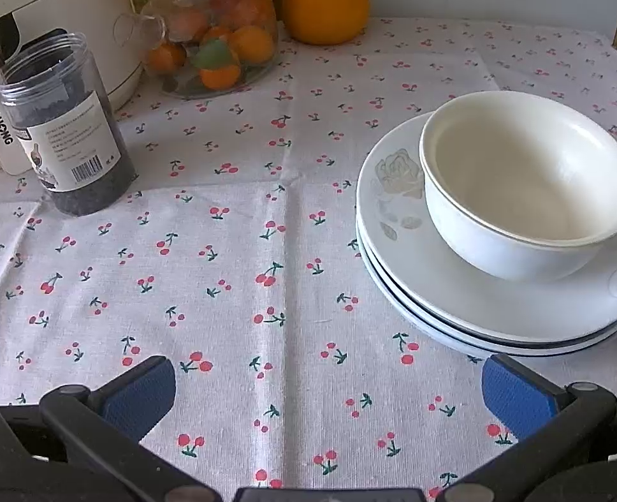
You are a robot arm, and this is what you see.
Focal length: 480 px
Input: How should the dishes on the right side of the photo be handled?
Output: Gently, keeping them level and steady
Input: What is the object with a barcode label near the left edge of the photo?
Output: A clear jar with dark contents
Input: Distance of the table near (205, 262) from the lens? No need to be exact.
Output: approx. 11 inches
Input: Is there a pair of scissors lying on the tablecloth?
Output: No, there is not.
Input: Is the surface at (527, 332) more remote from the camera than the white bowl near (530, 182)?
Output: no
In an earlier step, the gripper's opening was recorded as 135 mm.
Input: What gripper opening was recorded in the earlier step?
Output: The recorded gripper opening was 135 mm.
